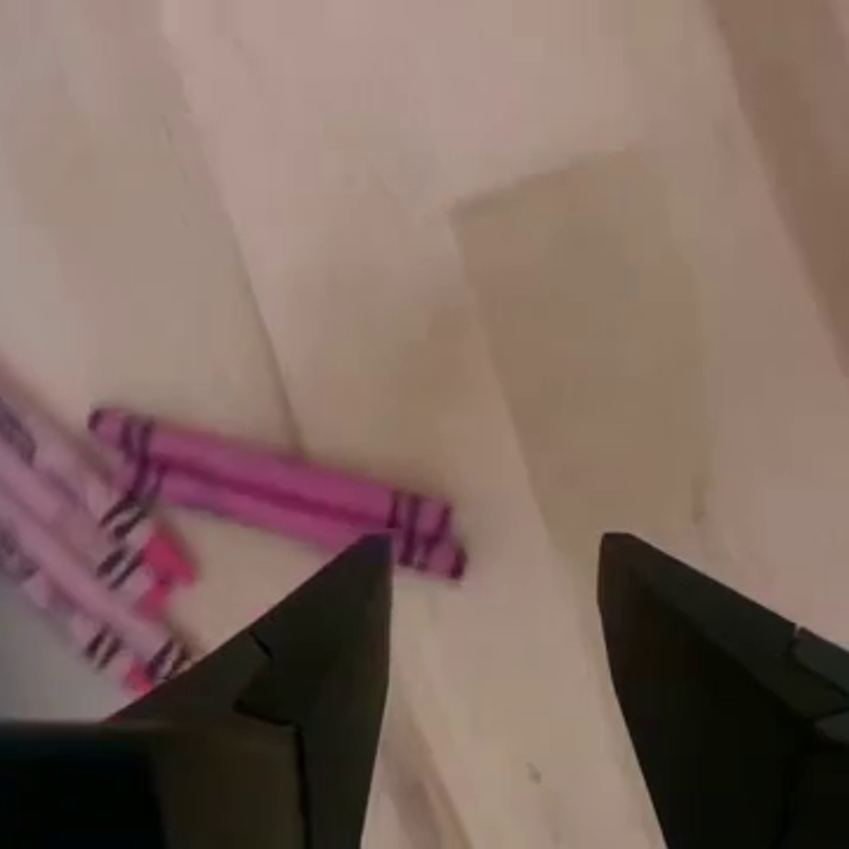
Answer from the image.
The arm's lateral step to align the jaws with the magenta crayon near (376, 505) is 2 cm to the left.
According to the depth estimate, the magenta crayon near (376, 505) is 17 cm from the camera.
